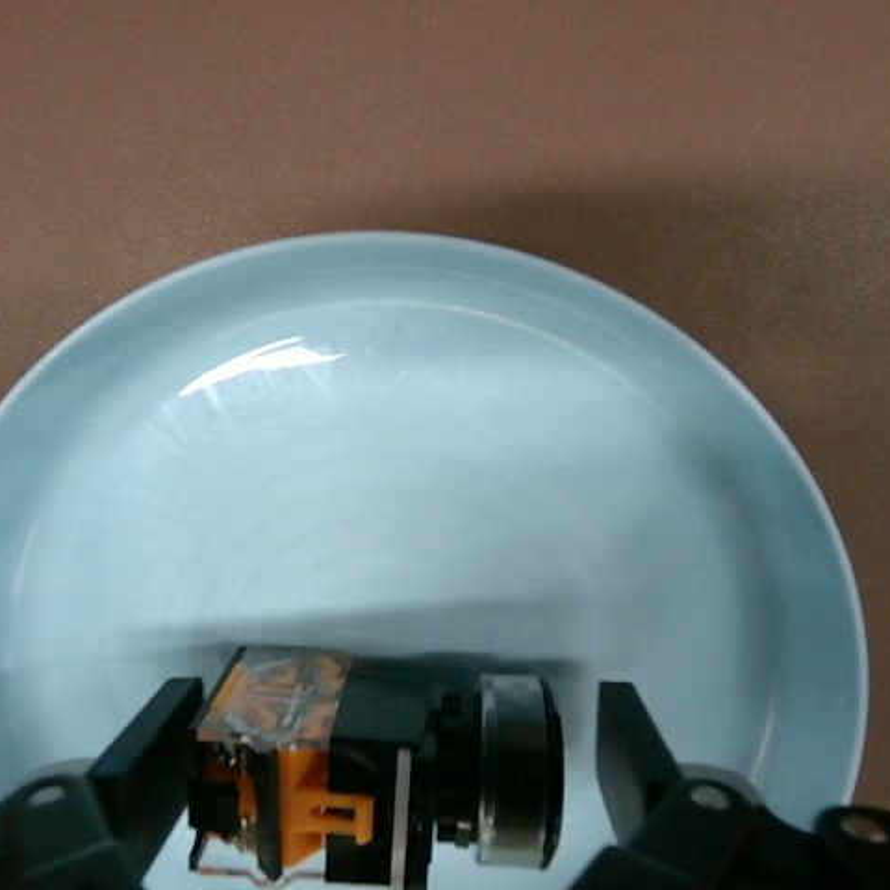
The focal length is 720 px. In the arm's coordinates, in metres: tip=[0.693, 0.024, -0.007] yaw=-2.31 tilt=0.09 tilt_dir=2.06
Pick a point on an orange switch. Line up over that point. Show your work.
Orange switch: pixel (301, 805)
Spot straight below the gripper: (400, 724)
Offset right in the image ≈ -0.013 m
Offset up in the image ≈ 0.008 m, ignoring height (the point only appears below the landing spot because of the viewpoint)
Image right, in the arm's axes = (cos(yaw), sin(yaw)) = (cos(-2.31), sin(-2.31)) = (-0.674, -0.739)
Image up, in the arm's axes = (-sin(yaw), cos(yaw)) = (0.739, -0.674)
Move = offset right × image right + offset up × image up = -0.013 × (-0.674, -0.739) + 0.008 × (0.739, -0.674) = (0.015, 0.004) m
New position = tip + move = (0.693, 0.024) + (0.015, 0.004) = (0.708, 0.028) m
Length of the move = √(0.015² + 0.004²) = 0.016 m
Lined up before the move (within 0.02 m)? 0.016 < 0.02, so yes
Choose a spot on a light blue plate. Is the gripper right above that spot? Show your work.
Light blue plate: pixel (403, 427)
Spot straight below the gripper: (400, 724)
Offset right in the image ≈ 0.005 m
Offset up in the image ≈ 0.071 m
Image right, in the arm's axes = (cos(yaw), sin(yaw)) = (cos(-2.31), sin(-2.31)) = (-0.674, -0.739)
Image up, in the arm's axes = (-sin(yaw), cos(yaw)) = (0.739, -0.674)
Move = offset right × image right + offset up × image up = 0.005 × (-0.674, -0.739) + 0.071 × (0.739, -0.674) = (0.049, -0.052) m
New position = tip + move = (0.693, 0.024) + (0.049, -0.052) = (0.742, -0.028) m
Length of the move = √(0.049² + (-0.052)²) = 0.071 m
Lined up (within 0.02 m)? 0.071 ≥ 0.02, so no
